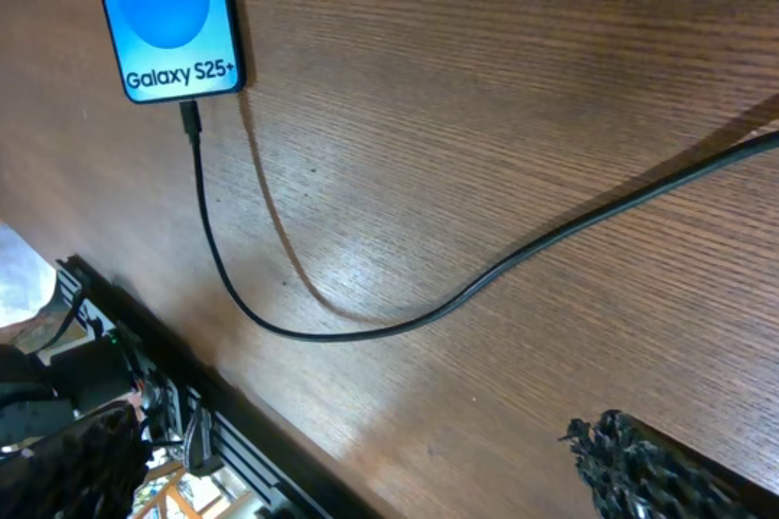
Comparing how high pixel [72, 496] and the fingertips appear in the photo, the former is lower.
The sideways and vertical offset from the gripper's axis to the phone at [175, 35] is 12 cm left and 8 cm up.
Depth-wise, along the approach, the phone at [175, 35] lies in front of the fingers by 23 cm.
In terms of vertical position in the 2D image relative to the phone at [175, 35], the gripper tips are further down.
